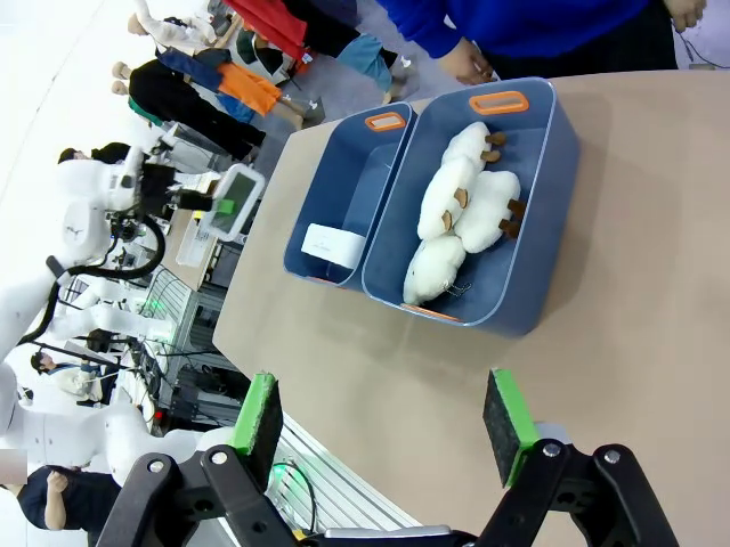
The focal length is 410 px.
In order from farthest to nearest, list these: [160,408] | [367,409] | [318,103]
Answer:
1. [318,103]
2. [160,408]
3. [367,409]

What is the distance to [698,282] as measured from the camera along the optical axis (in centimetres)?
29.3

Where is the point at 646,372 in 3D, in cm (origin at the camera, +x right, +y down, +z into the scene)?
(25.4, 8.2, 31.1)

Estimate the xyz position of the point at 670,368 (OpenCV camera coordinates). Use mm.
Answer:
(270, 78, 294)

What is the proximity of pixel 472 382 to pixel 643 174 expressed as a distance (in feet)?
0.976

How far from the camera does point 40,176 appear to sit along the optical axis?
3656 mm

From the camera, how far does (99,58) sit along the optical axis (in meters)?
3.752

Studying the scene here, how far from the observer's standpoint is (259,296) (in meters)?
0.898

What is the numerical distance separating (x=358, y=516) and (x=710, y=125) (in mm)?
801

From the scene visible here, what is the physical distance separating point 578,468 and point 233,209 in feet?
2.253

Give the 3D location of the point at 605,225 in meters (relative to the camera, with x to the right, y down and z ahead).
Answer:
(0.250, -0.059, 0.383)

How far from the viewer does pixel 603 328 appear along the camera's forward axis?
355 mm

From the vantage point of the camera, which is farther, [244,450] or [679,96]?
[679,96]

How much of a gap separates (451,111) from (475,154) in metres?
0.079

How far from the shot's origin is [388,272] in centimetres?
51.6

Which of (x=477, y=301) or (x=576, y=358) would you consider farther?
(x=477, y=301)

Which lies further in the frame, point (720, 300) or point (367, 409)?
point (367, 409)

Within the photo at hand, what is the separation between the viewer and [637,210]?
14.11 inches

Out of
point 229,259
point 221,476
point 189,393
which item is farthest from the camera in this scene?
point 229,259

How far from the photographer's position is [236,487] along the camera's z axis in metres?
0.086

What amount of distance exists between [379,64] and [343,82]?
0.916m

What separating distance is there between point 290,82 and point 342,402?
420.0 centimetres

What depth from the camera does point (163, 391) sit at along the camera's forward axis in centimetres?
176.9
